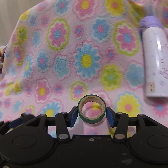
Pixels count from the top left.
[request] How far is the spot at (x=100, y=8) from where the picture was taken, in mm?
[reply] 162 mm
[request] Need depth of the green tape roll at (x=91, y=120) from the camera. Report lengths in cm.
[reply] 12 cm
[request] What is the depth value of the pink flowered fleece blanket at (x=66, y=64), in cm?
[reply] 23 cm
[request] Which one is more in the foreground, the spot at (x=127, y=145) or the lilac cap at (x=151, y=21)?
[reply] the spot at (x=127, y=145)
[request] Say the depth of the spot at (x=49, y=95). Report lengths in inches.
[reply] 10 in
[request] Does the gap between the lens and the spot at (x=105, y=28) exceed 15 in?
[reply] no
